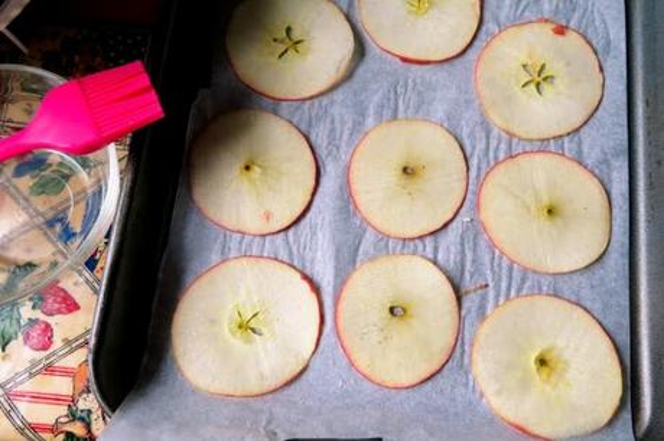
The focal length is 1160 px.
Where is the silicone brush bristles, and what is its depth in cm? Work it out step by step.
Location: (120, 100)
Endpoints: (83, 92), (160, 105)
Apparent size = √((160 - 83)² + (105 - 92)²) = 78 px
Physical size ≈ 3.7 cm
Distance from the camera = focal length × physical size / apparent size = 1160 × 3.7 / 78 = 55.0 cm
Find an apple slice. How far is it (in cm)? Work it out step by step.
Location: (246, 327)
Endpoints: (179, 368), (312, 287)
Apparent size = √((312 - 179)² + (368 - 287)²) = 156 px
Physical size ≈ 7.6 cm
Distance from the camera = focal length × physical size / apparent size = 1160 × 7.6 / 156 = 56.5 cm
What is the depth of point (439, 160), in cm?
60.1
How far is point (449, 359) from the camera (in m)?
0.565
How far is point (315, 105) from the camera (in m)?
0.616
